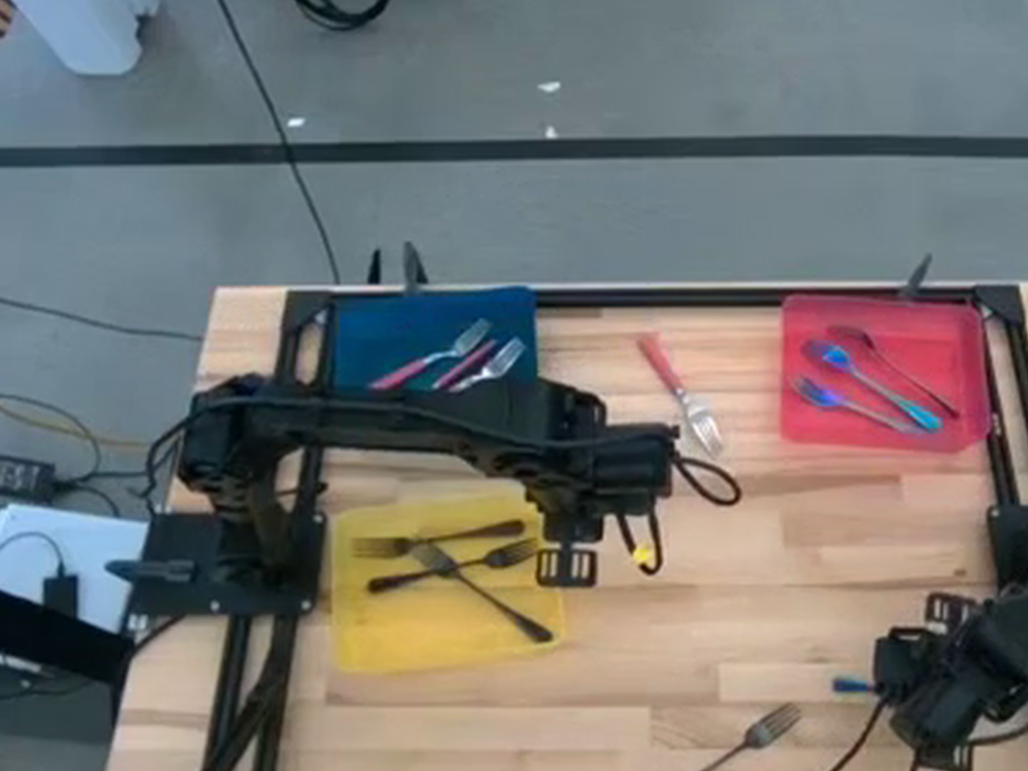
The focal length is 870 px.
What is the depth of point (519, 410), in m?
0.657
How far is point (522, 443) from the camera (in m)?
0.645
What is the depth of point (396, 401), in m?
0.658
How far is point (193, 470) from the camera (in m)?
0.681
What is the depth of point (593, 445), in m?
0.702
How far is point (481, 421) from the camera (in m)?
0.654
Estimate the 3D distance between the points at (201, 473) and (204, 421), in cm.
4.4
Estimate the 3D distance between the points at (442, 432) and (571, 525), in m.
0.203
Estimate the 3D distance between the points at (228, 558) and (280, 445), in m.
0.300
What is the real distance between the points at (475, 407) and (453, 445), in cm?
3.8
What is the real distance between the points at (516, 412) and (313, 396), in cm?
15.2
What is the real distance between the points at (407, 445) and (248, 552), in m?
0.331
